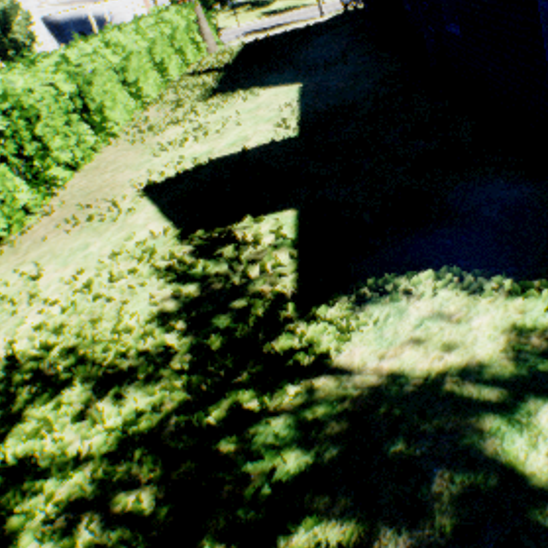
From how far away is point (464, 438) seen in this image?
3.44 meters

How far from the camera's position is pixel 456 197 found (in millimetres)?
6761

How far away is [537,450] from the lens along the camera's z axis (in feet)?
10.3

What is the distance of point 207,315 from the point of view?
646 centimetres

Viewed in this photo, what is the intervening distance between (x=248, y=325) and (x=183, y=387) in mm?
822

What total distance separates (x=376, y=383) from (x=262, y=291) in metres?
2.37

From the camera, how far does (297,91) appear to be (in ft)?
48.4

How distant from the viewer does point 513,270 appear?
497cm

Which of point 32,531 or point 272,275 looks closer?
point 32,531

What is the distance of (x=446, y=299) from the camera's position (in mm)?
4930

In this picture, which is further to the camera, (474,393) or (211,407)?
(211,407)

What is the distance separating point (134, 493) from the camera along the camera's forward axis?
4.43 m

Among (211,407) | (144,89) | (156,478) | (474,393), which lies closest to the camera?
(474,393)

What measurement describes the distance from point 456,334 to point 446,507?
1.47 m

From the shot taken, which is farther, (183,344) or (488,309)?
(183,344)

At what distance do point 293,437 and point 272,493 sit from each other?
1.57 feet

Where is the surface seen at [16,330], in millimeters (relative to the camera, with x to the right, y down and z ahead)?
(-2724, 534, 7526)

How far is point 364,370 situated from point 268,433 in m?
0.76

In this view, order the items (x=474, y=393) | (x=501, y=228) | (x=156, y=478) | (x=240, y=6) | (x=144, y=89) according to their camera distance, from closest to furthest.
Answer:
(x=474, y=393) → (x=156, y=478) → (x=501, y=228) → (x=144, y=89) → (x=240, y=6)

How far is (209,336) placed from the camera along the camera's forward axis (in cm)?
596

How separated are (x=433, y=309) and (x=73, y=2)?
229 ft

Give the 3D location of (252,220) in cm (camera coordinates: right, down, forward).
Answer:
(-24, -73, 823)

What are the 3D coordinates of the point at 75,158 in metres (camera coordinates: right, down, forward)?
(-4.17, -2.59, 14.03)
